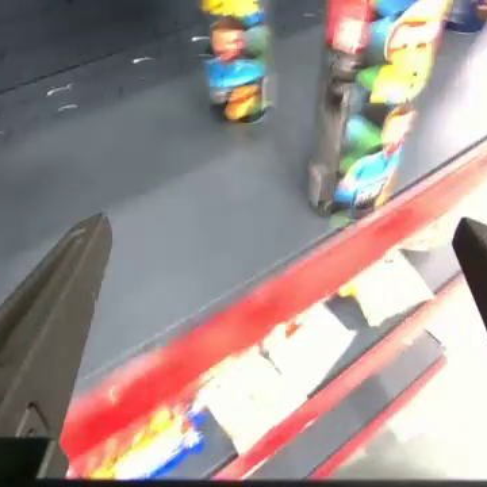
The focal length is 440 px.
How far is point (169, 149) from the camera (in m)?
0.430
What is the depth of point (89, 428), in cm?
27.7
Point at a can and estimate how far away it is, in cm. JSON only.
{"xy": [240, 39], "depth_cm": 38.6}
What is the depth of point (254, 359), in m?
0.685
